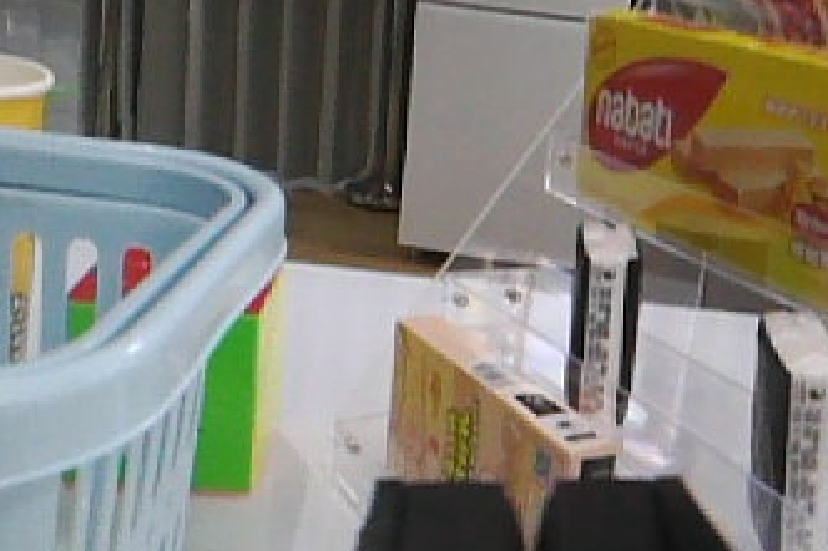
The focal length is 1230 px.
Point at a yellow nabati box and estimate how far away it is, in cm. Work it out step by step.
Position in the image: (796, 163)
Endpoints: (743, 270), (784, 42)
Size in pixels = sqrt((784 - 743)**2 + (270 - 42)**2) = 232 px
Actual size ~ 9.4 cm
Depth = focal length * actual size / size in pixels = 1230 * 9.4 / 232 = 49.8 cm
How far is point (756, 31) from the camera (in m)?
0.561
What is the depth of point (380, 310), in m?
0.847
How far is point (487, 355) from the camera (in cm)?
54.6
